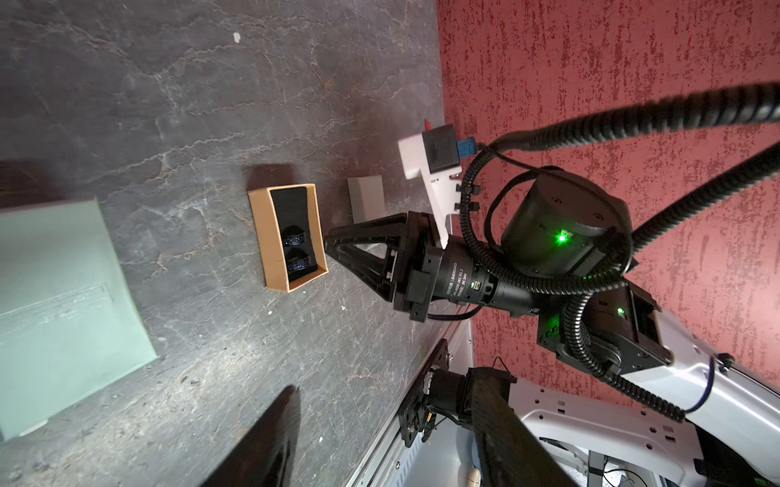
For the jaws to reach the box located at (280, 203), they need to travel 87 millimetres to the left, 13 millimetres up and 151 millimetres forward.
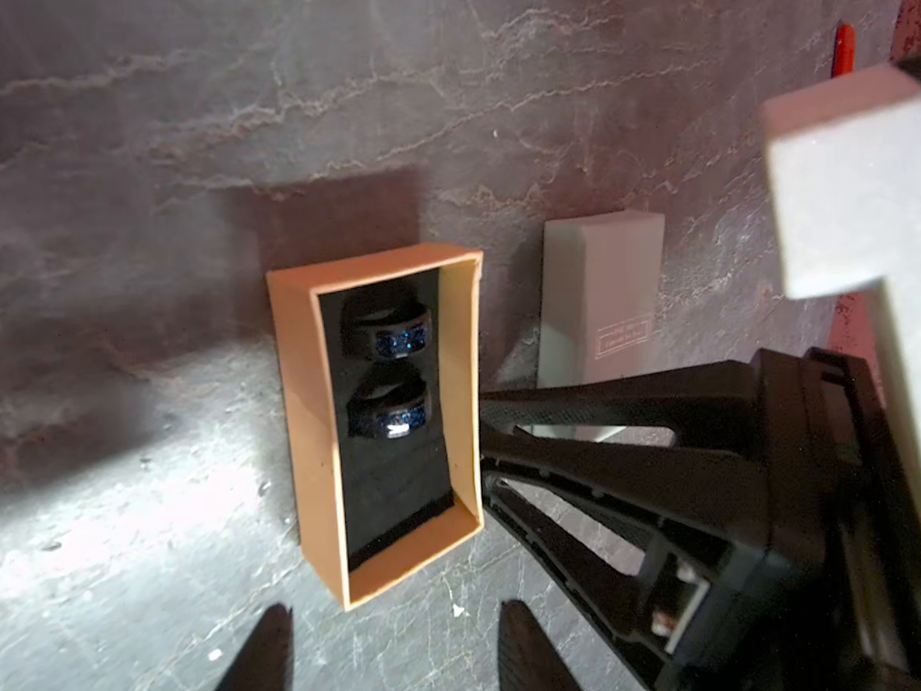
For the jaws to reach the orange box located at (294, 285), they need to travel 22 millimetres to the left, 45 millimetres up and 45 millimetres forward.
